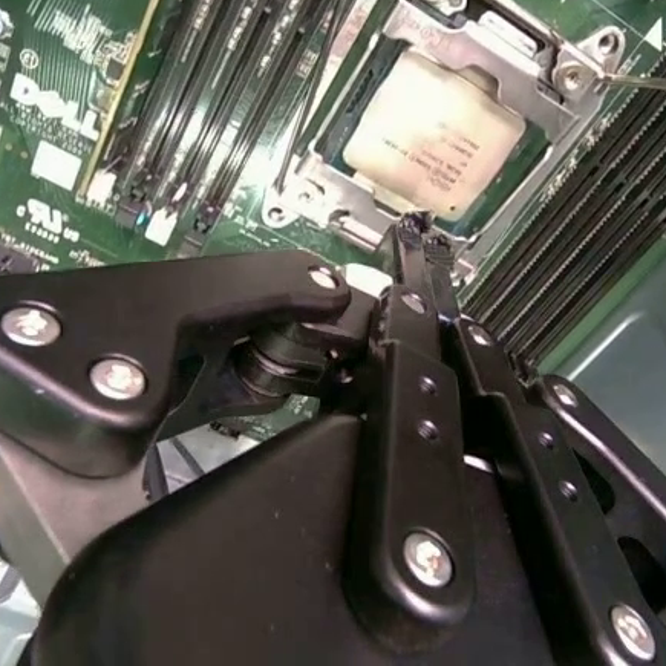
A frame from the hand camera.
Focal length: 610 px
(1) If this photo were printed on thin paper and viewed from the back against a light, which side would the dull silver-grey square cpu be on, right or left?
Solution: left
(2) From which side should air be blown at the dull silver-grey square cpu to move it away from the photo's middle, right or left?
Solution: left
